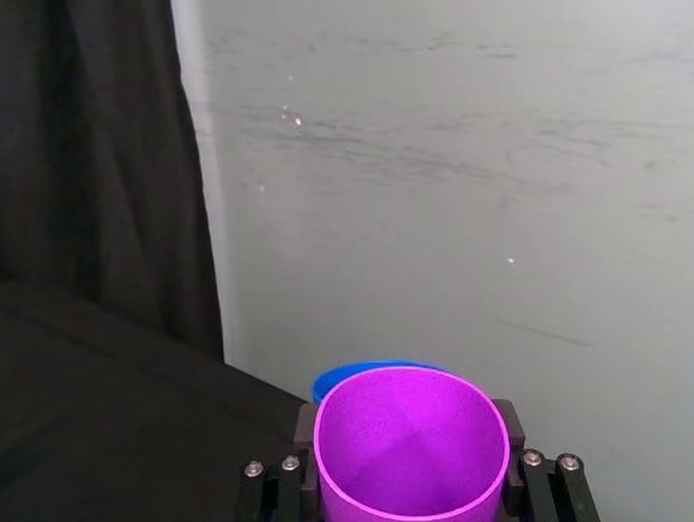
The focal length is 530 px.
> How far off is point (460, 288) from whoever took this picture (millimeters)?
Its depth is about 696 mm.
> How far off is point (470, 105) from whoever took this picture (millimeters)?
Its depth is about 593 mm.
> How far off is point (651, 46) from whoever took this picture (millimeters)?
Its depth is about 471 mm.
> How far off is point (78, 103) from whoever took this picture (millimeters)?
Its depth is about 729 mm.
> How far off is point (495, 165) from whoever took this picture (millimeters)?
Its depth is about 603 mm.
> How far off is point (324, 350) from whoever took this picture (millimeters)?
Its depth is about 907 mm.
